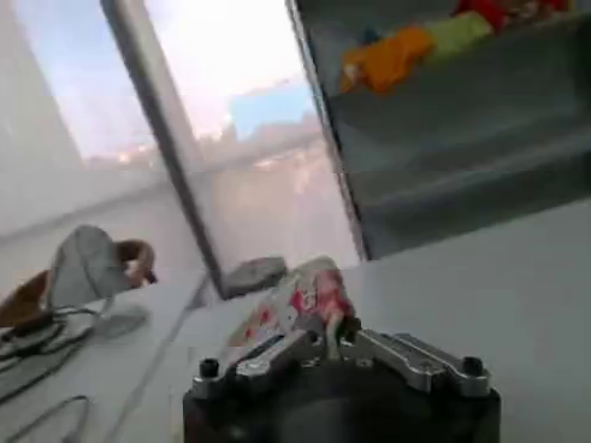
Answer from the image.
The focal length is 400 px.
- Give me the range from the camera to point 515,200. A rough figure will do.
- Approximately 1.5 meters.
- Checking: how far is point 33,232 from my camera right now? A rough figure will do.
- Approximately 1.9 meters.
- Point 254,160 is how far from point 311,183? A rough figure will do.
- Approximately 0.3 meters.
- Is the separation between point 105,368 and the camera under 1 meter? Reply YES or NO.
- YES.
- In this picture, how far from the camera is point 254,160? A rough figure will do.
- Approximately 1.7 meters.
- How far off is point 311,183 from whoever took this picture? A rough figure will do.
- Approximately 1.7 meters.
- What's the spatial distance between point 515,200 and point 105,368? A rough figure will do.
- Approximately 1.5 meters.
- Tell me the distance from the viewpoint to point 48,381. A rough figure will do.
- Approximately 0.6 meters.
